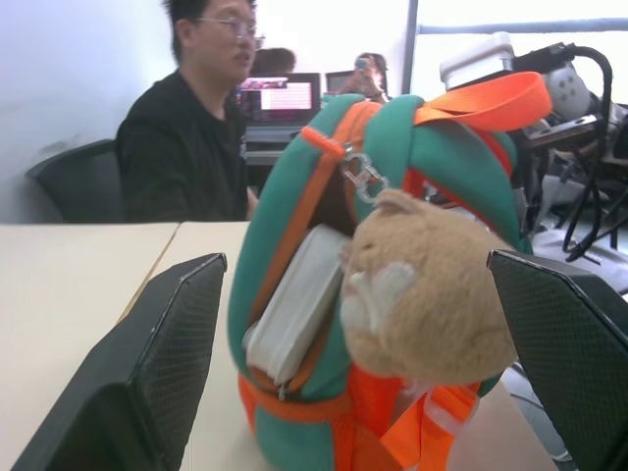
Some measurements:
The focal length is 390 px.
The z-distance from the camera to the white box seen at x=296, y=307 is 20.0 centimetres.
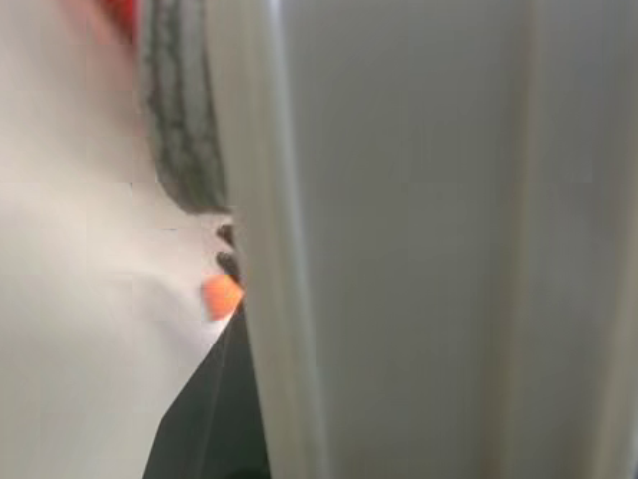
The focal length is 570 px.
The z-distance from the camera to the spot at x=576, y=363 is 6.0 centimetres.
